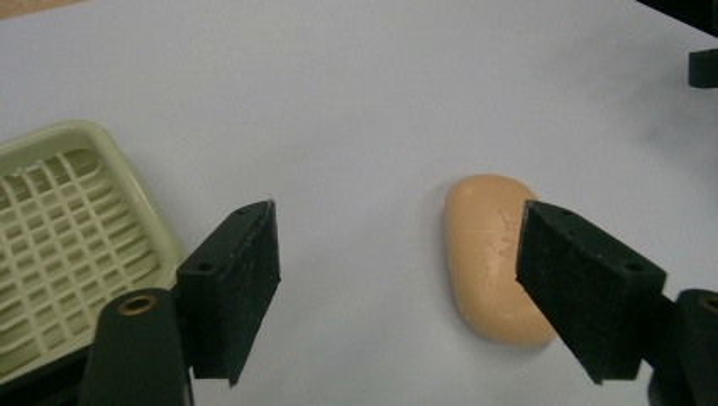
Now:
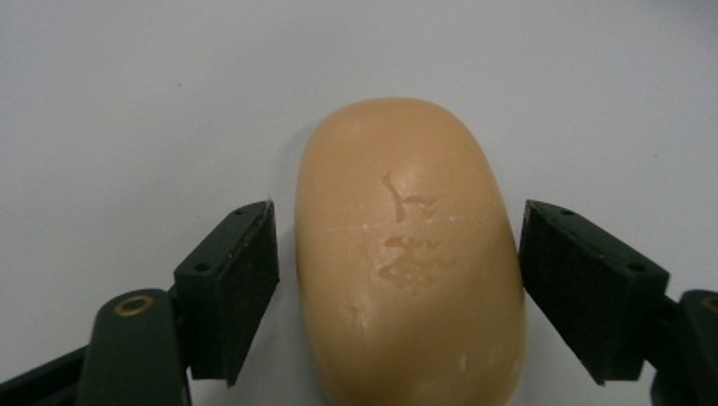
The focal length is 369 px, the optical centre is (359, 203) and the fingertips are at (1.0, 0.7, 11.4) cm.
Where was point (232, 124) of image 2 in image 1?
[394, 179]
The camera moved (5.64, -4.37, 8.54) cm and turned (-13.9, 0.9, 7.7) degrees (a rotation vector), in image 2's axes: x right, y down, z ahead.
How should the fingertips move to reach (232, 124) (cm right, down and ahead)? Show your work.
In image 1: (394, 179)
Lens distortion: small
With the camera's turn undone = (394, 179) rotated by (13.9, -0.9, -7.7) degrees = (380, 82)
Parallax in x = 380 − 232 = 148 px
Pixels from centre = 380 − 359 = 21 px
Depth = (focal length × move right − pixels from centre × move ahead) / parallax = (369 × 5.64 − 21 × 8.54) / 148 = (2081.16 − 179.34) / 148 = 1901.82 / 148 = 12.9 cm
Right of the camera = (x − centre x) × depth / focal length = (232 − 359) × 12.9 / 369 = -4.4 cm
Down from the camera = (y − centre y) × depth / focal length = (124 − 203) × 12.9 / 369 = -2.8 cm
Offset = (right, down, depth) − fingertips = (-4.4, -2.8, 12.9) − (1.0, 0.7, 11.4) = (-5.4, -3.5, 1.5) cm
Would closing now pinch that exact spot? no
